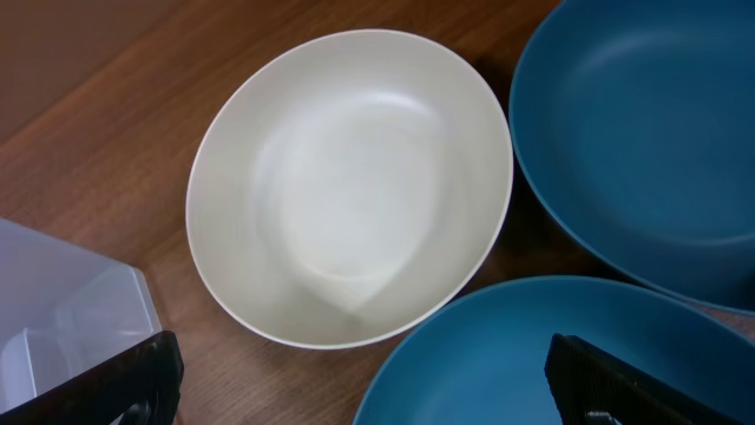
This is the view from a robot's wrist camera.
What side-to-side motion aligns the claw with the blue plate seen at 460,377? 4.6 centimeters to the right.
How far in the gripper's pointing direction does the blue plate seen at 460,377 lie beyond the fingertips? 7.9 centimeters.
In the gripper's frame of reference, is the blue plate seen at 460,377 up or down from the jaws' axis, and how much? 9.6 centimeters down.
